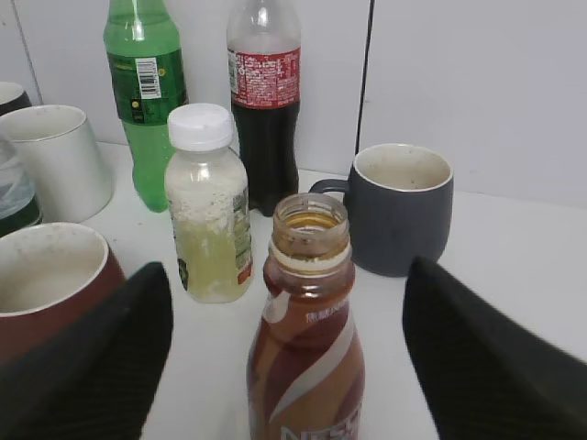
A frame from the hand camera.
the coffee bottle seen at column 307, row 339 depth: 175 mm
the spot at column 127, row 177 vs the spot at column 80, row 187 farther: the spot at column 127, row 177
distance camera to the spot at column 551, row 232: 410 mm
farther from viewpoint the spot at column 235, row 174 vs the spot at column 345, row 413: the spot at column 235, row 174
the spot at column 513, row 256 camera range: 381 mm
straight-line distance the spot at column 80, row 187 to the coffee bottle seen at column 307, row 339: 319 mm
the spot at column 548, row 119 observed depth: 414 mm
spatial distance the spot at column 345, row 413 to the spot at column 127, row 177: 381 mm
